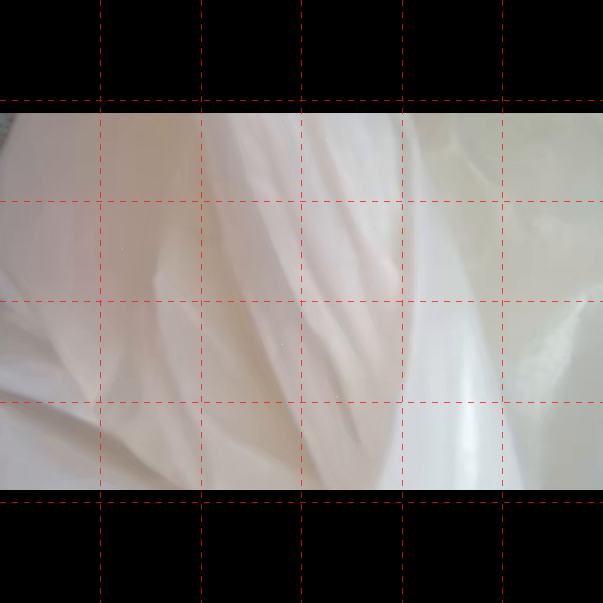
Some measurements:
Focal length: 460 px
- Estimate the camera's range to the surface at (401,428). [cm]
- 5.5 centimeters
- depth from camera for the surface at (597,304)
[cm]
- 7.2 centimeters
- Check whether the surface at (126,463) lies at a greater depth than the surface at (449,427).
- Yep
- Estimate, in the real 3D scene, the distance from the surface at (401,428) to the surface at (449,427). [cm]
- 0.6 centimeters
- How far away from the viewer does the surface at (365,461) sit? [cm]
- 5.8 centimeters
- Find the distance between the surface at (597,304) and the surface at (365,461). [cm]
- 4.6 centimeters
